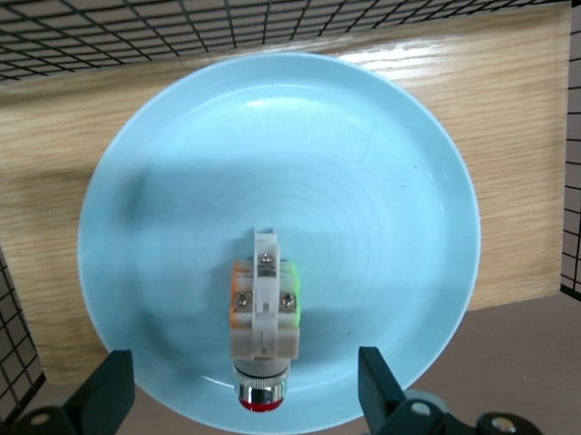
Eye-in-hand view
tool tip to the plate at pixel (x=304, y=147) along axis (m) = 0.024
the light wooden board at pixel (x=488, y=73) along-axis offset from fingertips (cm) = 2.9
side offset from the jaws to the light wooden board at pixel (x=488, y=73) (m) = right by 0.115
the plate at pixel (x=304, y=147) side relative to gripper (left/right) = right
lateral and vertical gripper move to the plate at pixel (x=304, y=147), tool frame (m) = right by 0.026, then up by 0.092
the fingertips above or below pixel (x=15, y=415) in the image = above
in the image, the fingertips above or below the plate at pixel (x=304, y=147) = below
